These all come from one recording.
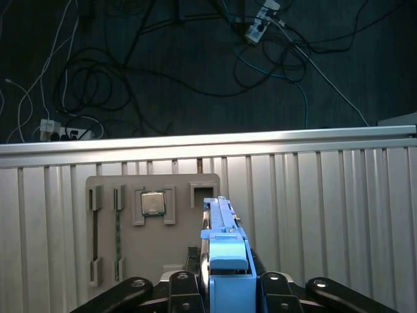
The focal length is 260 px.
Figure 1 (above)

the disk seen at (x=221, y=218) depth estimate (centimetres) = 16
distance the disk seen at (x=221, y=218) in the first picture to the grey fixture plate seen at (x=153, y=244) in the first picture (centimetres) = 27
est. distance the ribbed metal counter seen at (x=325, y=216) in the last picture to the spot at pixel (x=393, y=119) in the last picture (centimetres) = 115
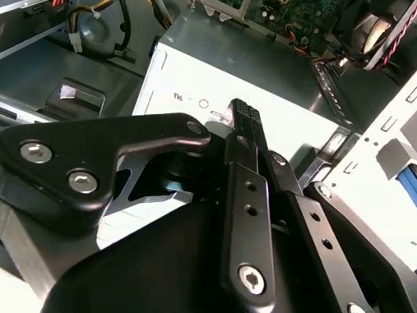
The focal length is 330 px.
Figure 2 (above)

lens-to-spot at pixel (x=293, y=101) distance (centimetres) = 21
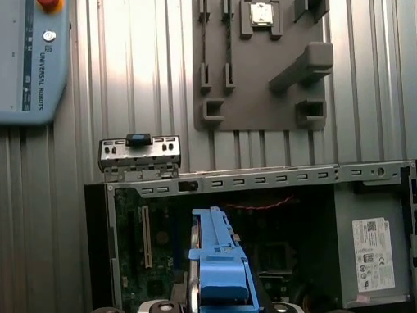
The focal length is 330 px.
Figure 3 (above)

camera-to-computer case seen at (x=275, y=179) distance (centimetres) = 33
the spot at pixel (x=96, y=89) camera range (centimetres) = 48
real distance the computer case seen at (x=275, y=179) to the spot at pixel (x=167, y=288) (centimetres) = 25
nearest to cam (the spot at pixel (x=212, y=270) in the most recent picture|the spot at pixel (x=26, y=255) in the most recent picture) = spot at pixel (x=212, y=270) in the most recent picture
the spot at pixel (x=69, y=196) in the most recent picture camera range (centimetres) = 47
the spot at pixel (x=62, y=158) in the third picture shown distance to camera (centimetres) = 47
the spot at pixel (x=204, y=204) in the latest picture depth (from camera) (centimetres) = 47
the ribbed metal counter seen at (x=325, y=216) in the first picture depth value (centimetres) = 43
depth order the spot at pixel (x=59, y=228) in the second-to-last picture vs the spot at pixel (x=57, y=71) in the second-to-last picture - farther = spot at pixel (x=57, y=71) in the second-to-last picture
